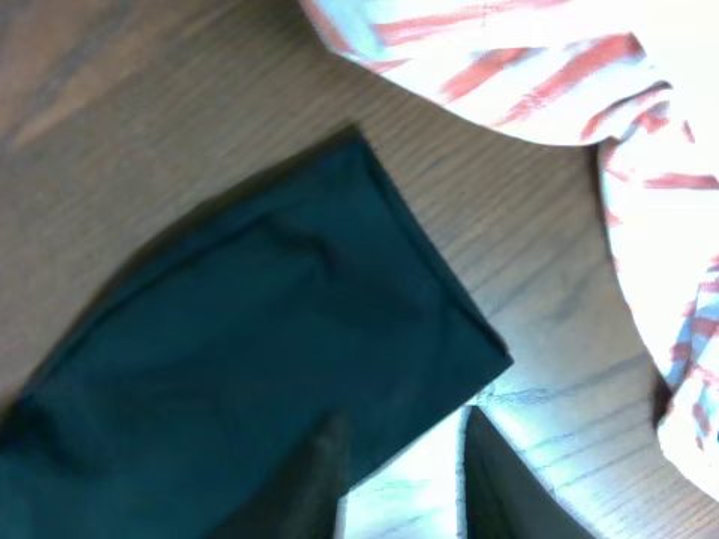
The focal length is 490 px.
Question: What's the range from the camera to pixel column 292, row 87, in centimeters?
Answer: 18.6 cm

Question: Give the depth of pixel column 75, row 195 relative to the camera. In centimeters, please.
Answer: 19.6 cm

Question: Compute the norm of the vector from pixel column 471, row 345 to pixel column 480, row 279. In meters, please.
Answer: 0.031 m

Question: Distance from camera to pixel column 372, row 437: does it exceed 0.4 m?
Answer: no

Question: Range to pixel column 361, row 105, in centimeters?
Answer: 18.8 cm

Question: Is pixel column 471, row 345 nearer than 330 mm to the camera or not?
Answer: yes

